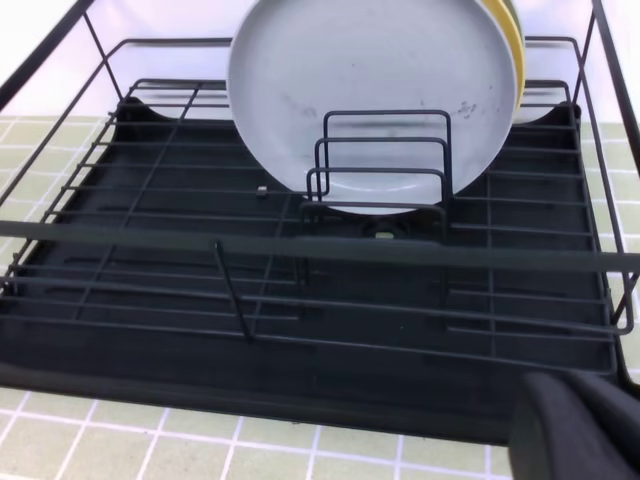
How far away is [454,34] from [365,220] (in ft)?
0.46

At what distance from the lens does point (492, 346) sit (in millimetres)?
358

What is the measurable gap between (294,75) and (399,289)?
153mm

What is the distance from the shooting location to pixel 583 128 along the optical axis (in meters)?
0.48

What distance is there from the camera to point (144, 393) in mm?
367

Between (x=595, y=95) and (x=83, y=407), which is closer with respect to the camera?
(x=83, y=407)

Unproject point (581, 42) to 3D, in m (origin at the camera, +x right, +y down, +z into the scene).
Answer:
(0.202, -0.160, 0.455)

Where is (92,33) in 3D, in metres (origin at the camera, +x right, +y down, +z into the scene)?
(-0.188, -0.195, 0.533)

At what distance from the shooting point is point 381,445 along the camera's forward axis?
0.33 m

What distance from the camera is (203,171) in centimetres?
50.3

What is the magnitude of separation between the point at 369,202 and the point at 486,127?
0.293 ft

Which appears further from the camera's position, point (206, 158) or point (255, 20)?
point (206, 158)

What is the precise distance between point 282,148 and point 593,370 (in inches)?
9.41

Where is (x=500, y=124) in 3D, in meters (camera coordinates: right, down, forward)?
(0.118, -0.083, 0.380)

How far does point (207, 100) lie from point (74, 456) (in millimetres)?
325

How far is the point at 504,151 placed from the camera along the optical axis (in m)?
0.47

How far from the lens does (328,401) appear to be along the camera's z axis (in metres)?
0.35

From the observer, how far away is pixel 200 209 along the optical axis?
474 millimetres

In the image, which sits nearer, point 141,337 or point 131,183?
point 141,337

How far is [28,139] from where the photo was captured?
0.57m

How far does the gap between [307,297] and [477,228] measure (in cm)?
12.7
